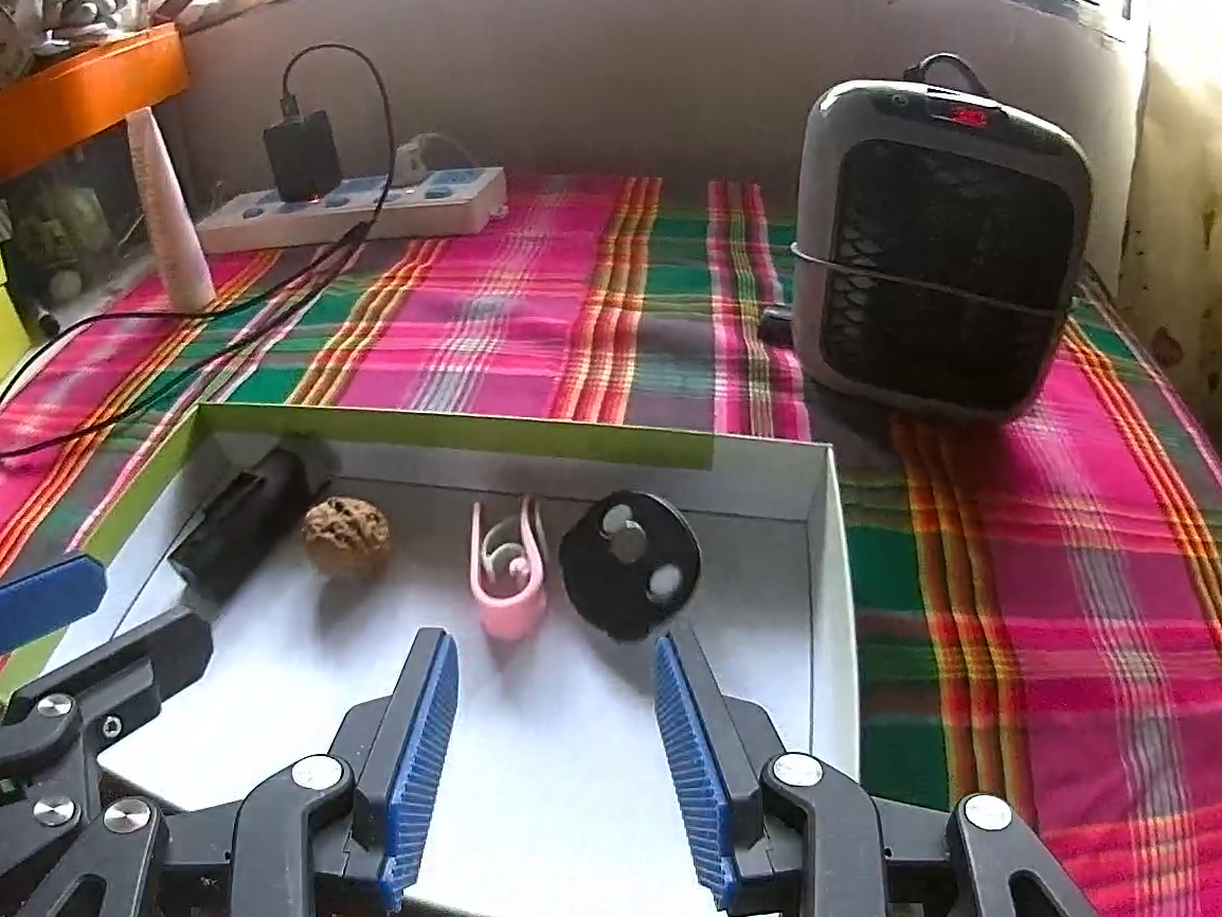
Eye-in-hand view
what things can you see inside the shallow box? there's a dark cylindrical object, a brown walnut-like ball, a pink clip and a black round disc.
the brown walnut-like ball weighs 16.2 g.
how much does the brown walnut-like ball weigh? it weighs 16.2 g.
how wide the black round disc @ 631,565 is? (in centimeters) About 4.1 cm.
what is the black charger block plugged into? the white power strip
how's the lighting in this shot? it's uneven, with bright light coming in at the upper right and the back wall fairly dim.
